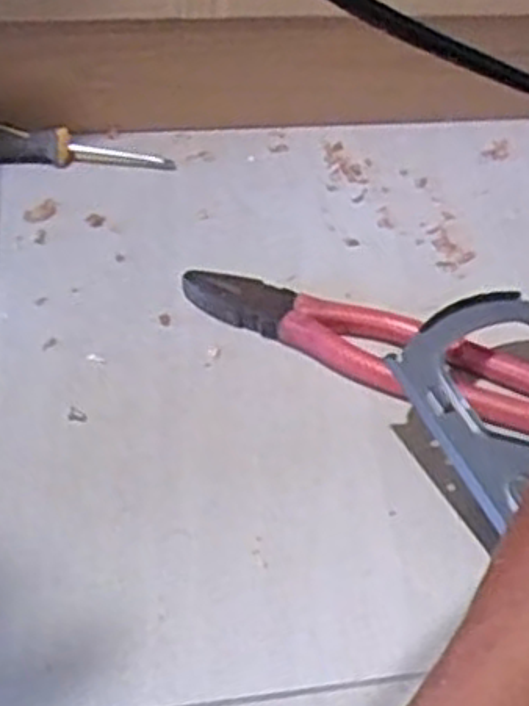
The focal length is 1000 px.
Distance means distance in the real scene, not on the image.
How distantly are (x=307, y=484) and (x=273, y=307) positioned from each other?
0.120 metres

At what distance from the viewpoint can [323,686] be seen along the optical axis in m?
0.424

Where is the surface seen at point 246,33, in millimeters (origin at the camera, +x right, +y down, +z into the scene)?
(-12, -220, 690)

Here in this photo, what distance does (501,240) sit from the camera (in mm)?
676

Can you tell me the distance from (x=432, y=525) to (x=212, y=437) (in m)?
0.123

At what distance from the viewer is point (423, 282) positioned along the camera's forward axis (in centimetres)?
62.9

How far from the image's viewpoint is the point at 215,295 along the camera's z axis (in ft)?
1.954

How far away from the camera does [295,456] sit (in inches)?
20.53

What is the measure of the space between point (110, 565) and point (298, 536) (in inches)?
3.51

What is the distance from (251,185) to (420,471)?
0.281 metres

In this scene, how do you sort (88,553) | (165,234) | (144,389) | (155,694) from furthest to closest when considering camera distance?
(165,234) → (144,389) → (88,553) → (155,694)

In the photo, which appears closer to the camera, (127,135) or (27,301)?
(27,301)

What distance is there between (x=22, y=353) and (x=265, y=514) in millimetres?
174

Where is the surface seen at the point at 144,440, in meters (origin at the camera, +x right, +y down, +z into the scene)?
(-0.062, 0.045, 0.522)

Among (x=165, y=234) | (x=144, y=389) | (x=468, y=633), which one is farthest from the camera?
(x=165, y=234)

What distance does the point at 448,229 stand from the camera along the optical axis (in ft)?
2.231

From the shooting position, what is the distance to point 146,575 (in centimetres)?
46.0

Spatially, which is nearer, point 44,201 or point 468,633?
point 468,633

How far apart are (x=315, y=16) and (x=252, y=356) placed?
0.862 ft

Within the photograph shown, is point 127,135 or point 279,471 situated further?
point 127,135

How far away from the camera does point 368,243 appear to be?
66.6 centimetres

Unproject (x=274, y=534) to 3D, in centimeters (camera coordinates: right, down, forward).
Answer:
(0.5, 8.7, 48.2)

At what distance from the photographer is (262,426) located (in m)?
0.536
